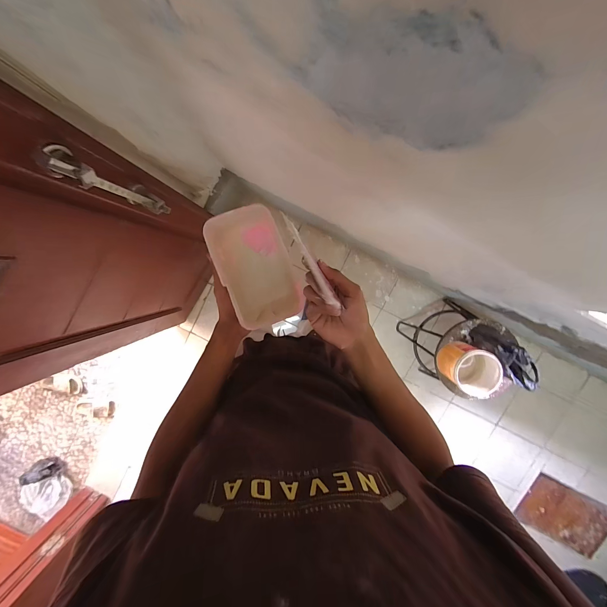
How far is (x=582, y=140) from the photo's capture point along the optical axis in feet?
1.876

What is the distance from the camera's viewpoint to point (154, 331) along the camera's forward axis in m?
1.173

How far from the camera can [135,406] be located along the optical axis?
1.682 meters

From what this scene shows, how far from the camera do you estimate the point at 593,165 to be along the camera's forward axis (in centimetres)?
56.7

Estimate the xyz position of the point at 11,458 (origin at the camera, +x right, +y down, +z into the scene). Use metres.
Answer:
(-1.746, 0.924, 1.671)

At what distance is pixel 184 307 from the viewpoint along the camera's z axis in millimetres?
1346

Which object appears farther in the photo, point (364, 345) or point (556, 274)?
point (556, 274)

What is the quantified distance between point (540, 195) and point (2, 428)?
9.030 feet

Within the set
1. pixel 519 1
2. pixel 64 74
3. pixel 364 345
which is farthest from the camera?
pixel 64 74

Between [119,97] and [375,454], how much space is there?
85.1 cm

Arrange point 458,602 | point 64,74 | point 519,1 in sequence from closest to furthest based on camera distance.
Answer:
point 458,602, point 519,1, point 64,74

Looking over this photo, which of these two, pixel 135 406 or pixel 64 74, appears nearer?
pixel 64 74

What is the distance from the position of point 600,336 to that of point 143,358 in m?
2.065

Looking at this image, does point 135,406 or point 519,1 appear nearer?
point 519,1

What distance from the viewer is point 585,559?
1750mm

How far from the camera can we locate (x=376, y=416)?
1.339 feet

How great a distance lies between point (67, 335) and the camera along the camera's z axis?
2.301 feet

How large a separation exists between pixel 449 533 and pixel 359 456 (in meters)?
0.093

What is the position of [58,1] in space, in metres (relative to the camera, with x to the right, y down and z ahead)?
(-0.389, -0.480, 0.445)

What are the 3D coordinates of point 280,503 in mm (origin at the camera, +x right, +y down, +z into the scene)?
(-20, 171, 239)

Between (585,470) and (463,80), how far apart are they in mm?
2292

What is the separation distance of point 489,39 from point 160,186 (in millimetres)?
675

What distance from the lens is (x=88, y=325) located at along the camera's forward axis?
75.2cm
